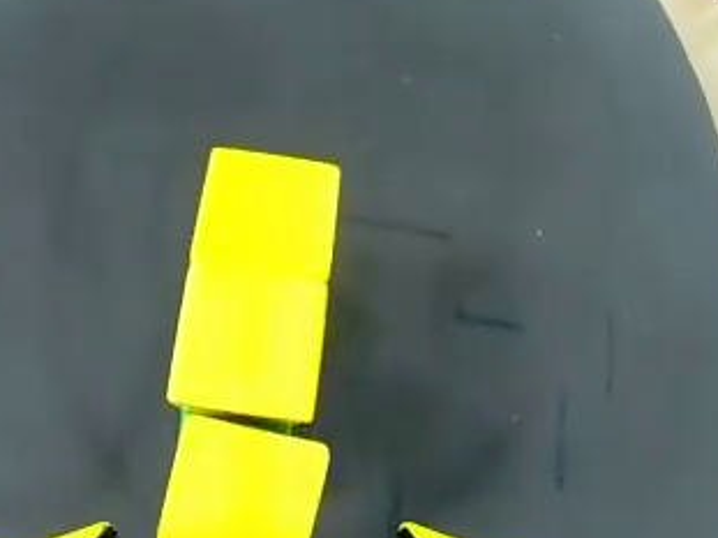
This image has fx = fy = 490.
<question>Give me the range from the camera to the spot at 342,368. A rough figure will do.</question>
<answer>Approx. 0.19 meters.</answer>
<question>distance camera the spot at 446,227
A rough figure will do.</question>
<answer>Approx. 0.22 meters.</answer>
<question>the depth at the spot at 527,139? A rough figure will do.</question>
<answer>Approx. 0.25 meters.</answer>
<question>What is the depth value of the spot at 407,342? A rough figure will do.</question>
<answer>Approx. 0.20 meters.</answer>
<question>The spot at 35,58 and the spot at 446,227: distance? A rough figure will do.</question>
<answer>Approx. 0.23 meters.</answer>
